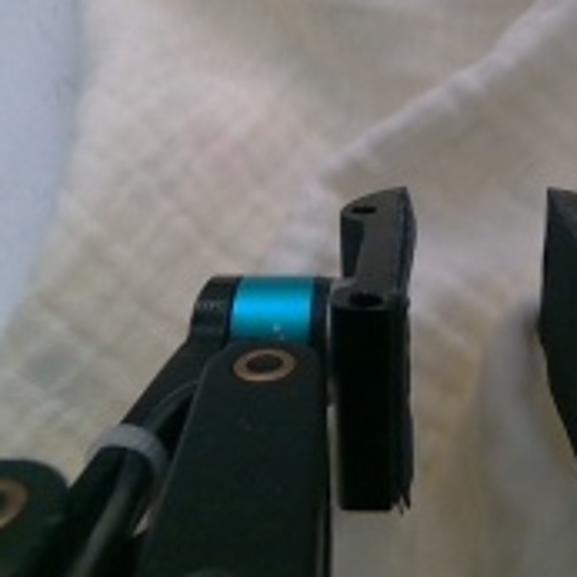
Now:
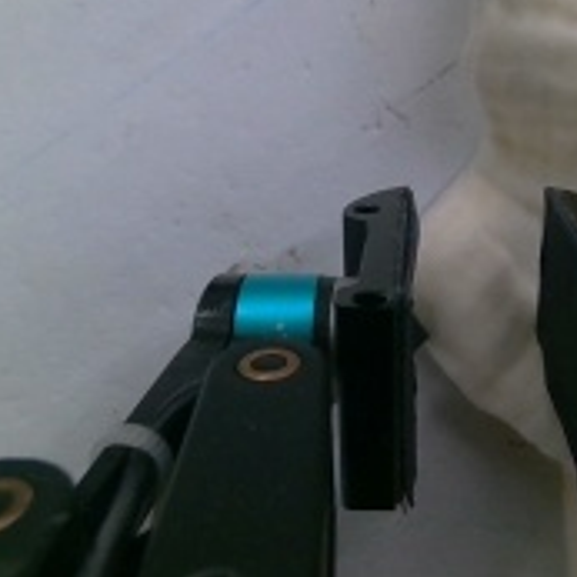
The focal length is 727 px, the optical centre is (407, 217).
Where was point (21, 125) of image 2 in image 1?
out of view
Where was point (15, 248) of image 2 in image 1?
out of view
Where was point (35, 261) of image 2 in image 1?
out of view
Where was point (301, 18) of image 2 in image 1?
out of view
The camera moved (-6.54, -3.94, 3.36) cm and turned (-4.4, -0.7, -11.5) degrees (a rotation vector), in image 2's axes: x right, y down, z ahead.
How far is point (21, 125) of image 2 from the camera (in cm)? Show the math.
Same point in image 1: out of view, so can't triangulate
Depth ~ 12.3 cm
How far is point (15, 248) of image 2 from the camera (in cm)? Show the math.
Same point in image 1: out of view, so can't triangulate
Depth ~ 11.4 cm
